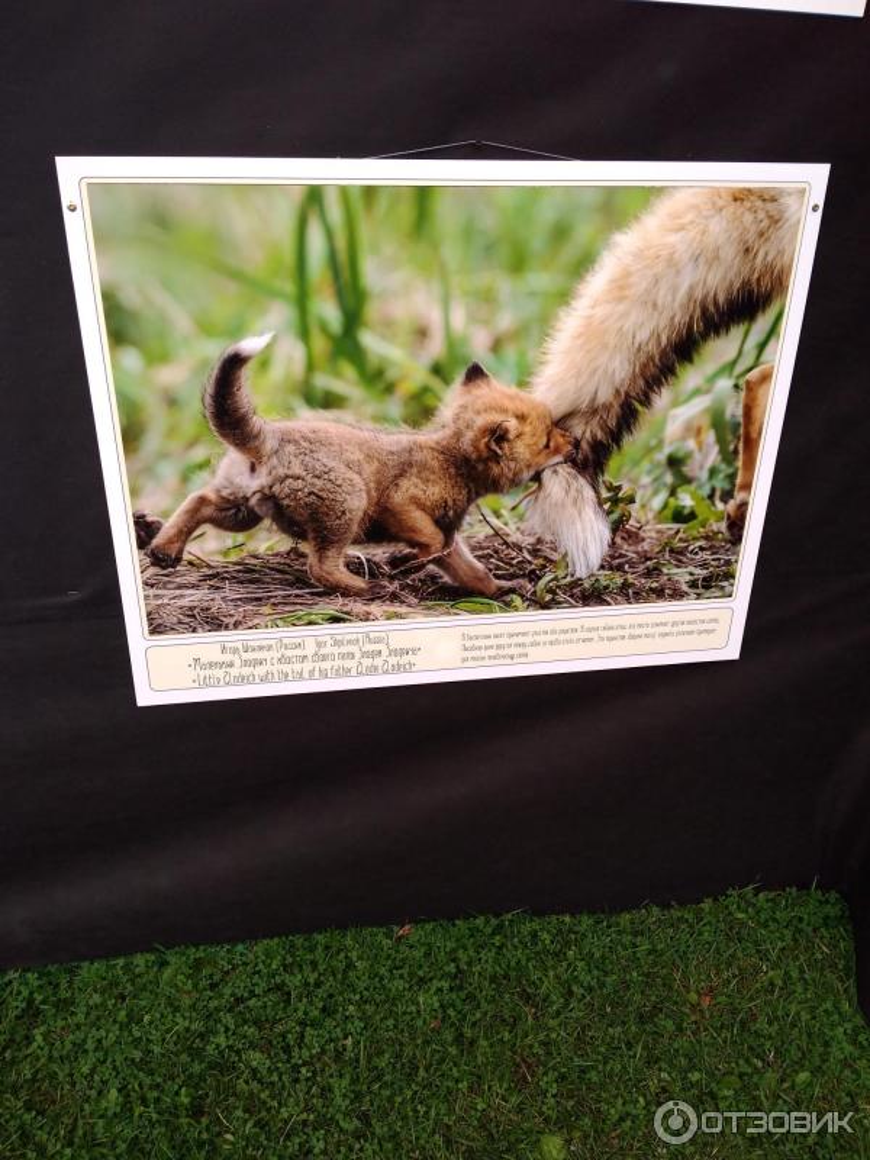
the framed photograph near (434, 412) observed depth - 1.2 meters
the framed photograph near (434, 412) physical width - 0.8 meters
